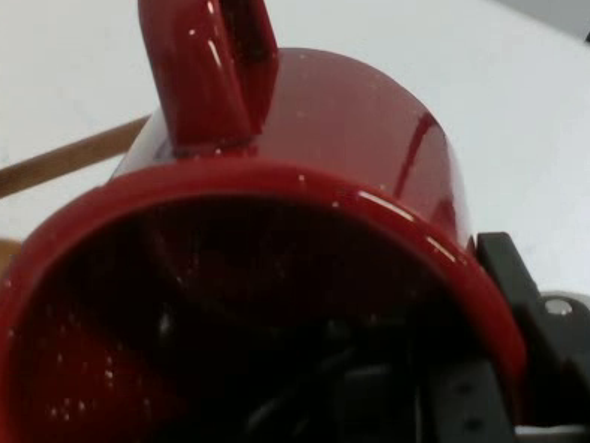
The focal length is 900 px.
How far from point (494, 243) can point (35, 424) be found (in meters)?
0.09

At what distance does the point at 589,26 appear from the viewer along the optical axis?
1.16m

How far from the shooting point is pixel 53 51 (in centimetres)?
54.7

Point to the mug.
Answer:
(276, 316)

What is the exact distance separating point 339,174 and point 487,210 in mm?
426

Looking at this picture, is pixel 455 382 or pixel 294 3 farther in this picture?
pixel 294 3

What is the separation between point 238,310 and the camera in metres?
0.22

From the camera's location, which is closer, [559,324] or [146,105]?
[559,324]

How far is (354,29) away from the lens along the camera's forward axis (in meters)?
0.63

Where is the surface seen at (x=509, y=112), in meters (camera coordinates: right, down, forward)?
(0.146, -0.074, 0.610)

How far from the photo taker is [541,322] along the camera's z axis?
5.65 inches

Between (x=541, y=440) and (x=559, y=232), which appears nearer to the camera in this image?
(x=541, y=440)

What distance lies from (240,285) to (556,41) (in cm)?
53.0

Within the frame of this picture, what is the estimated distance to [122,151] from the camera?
297 millimetres

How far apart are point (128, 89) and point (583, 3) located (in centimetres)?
78.3

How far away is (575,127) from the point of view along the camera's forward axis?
2.020 feet

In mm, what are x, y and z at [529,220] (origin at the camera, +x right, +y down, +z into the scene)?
(142, 0, 547)

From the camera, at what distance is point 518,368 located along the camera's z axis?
0.465 ft
